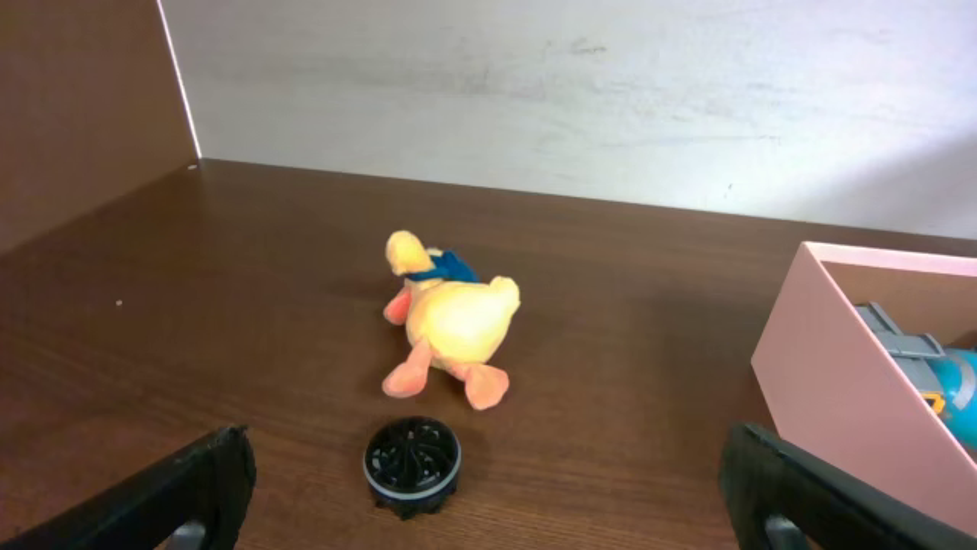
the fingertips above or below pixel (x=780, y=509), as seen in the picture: Above
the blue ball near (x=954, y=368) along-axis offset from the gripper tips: 16cm
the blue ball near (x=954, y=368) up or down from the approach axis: Down
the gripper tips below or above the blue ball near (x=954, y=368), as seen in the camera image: Below
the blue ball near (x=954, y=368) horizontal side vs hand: Right
